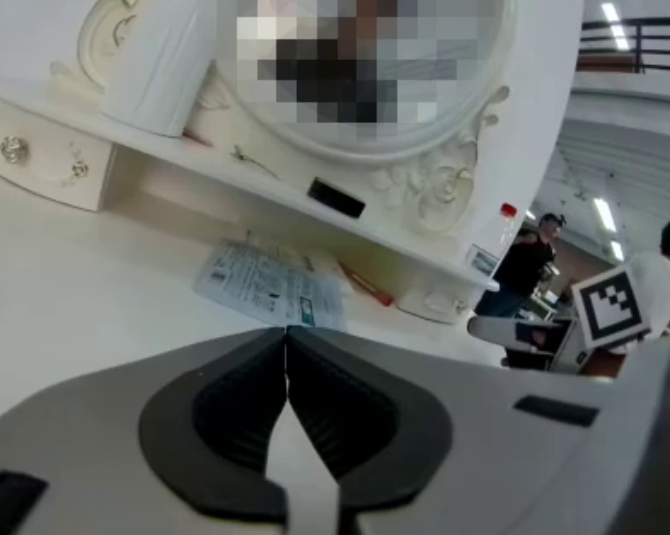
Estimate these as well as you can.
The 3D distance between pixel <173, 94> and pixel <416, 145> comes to 0.330 metres.
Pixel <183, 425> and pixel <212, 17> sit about 0.283 metres from each other.
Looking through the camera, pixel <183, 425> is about 0.052 metres away.
